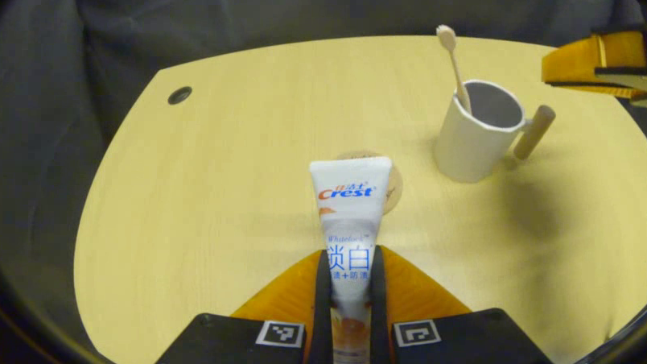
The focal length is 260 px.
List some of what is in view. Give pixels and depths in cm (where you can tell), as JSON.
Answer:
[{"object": "toothbrush", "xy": [453, 61]}, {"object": "white toothpaste tube", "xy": [350, 204], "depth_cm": 14.4}, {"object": "wooden desktop", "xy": [220, 213], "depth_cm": 30.9}, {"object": "white cup", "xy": [479, 136], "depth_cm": 22.0}, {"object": "round coaster", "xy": [394, 184]}]

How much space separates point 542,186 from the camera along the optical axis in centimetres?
27.0

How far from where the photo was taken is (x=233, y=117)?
16.12 inches

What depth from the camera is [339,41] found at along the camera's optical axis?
0.531 metres

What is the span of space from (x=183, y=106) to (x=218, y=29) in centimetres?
34.9

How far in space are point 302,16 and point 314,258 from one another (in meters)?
0.689

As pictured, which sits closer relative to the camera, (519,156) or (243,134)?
(519,156)

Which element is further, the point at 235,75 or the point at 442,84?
the point at 235,75

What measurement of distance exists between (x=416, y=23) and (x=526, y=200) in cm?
60.5

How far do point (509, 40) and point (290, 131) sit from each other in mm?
780

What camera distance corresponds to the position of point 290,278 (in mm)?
120

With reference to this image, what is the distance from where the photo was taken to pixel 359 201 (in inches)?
5.68

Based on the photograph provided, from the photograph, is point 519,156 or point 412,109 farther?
point 412,109

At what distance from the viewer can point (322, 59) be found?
48.6 centimetres

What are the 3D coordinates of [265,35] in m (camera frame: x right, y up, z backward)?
(-0.177, 0.461, -0.599)

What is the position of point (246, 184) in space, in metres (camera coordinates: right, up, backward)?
(-0.103, -0.007, -0.331)

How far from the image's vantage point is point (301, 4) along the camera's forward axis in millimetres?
522

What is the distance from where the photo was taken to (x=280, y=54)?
1.705 ft
